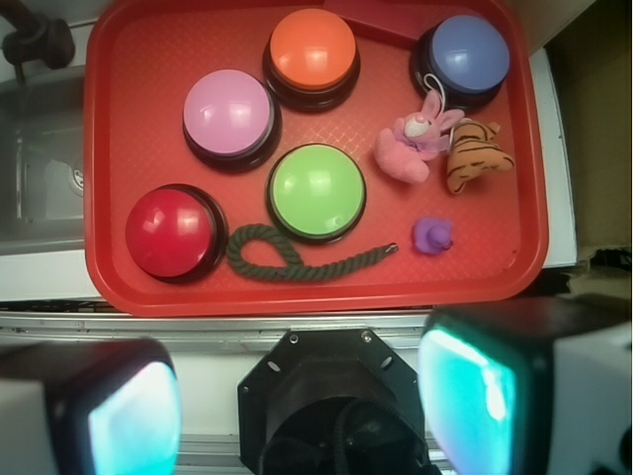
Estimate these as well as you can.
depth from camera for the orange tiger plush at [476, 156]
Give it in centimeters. It's roughly 25.5 cm from the lens.
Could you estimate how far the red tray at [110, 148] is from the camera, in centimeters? Estimated at 29.5 cm.
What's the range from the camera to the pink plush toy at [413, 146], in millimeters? It's roughly 271 mm from the lens.
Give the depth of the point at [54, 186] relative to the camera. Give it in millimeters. 294 mm from the camera.
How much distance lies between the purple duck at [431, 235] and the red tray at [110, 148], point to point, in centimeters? Around 30.2 cm, point to point.
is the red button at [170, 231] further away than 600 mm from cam Nope.
